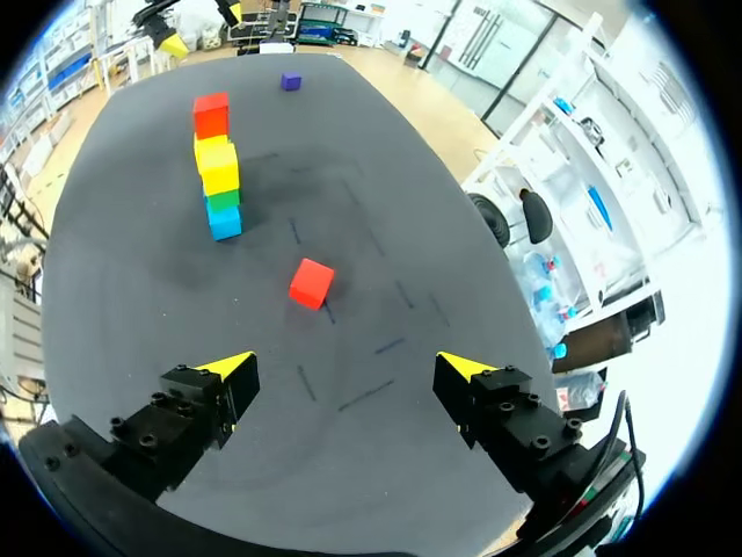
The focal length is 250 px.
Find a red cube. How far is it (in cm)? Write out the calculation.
Position in the image: (310, 284)
Edges: (295, 277), (328, 291)
Size in the image = √((328 − 295)² + (291 − 277)²) = 36 px
Actual size ≈ 3.0 cm
Depth = focal length × actual size / size in the image = 250 × 3.0 / 36 = 20.8 cm
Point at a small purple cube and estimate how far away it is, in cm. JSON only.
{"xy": [290, 80], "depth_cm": 35.2}
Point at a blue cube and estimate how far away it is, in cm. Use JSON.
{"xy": [225, 223], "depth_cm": 20.6}
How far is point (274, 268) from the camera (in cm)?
22.9
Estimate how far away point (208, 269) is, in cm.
20.7
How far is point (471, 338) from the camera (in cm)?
26.3
